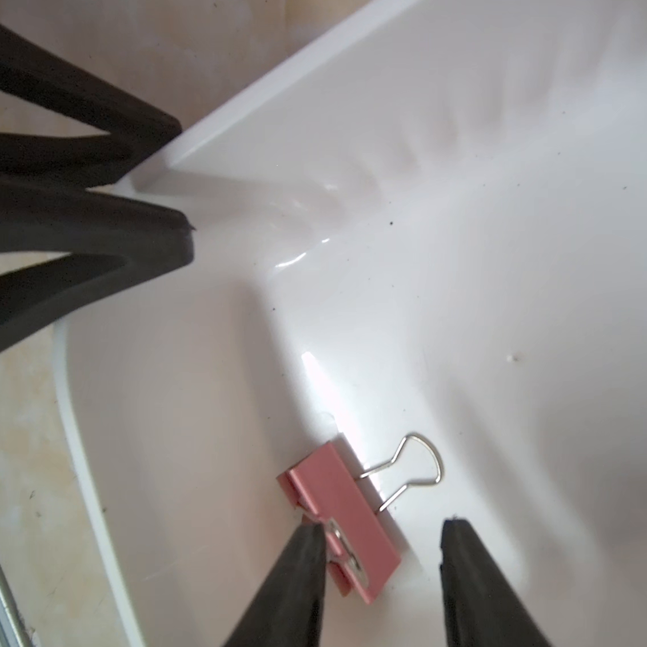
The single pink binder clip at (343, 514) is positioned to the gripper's left.
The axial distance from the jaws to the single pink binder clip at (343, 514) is 3.6 centimeters.
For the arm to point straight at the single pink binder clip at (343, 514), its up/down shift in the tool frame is 3.1 centimeters down.
